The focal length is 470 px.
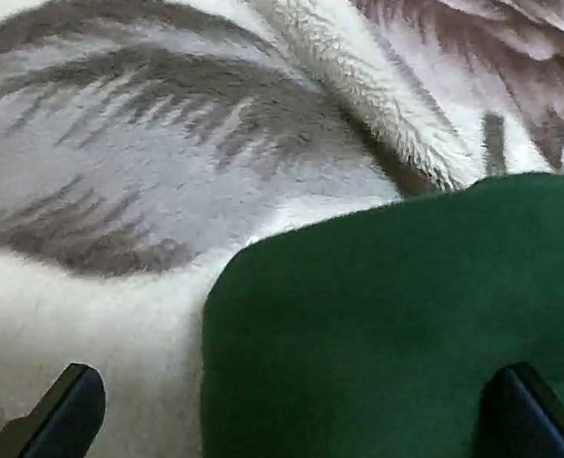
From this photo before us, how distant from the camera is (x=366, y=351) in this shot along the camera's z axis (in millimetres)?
115

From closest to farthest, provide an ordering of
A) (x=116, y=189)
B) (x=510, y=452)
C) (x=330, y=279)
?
(x=510, y=452) → (x=330, y=279) → (x=116, y=189)

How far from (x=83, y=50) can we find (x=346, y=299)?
14.4 centimetres

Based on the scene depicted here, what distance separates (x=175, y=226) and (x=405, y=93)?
4.28 inches

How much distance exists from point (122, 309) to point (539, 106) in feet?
0.868

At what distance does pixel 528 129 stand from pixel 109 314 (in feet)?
0.795

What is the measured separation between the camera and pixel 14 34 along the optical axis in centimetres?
16.4

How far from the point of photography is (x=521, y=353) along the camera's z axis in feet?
0.352

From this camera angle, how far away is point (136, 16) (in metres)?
0.183

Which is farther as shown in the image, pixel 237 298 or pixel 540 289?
pixel 237 298

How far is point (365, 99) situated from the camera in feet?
0.635

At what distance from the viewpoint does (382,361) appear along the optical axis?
113 mm

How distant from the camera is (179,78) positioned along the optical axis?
0.182 meters

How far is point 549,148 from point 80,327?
0.264 m

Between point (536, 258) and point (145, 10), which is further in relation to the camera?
point (145, 10)

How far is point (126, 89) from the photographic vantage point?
0.568ft

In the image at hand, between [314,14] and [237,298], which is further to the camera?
[314,14]

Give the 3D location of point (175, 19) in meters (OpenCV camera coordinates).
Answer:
(-0.047, -0.091, 0.188)

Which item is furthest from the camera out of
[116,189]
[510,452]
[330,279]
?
[116,189]

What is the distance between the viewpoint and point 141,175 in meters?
0.166

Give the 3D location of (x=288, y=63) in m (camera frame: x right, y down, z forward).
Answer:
(0.003, -0.073, 0.199)

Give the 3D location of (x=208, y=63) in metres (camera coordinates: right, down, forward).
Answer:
(-0.031, -0.069, 0.187)

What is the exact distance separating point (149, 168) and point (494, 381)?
13.4 cm
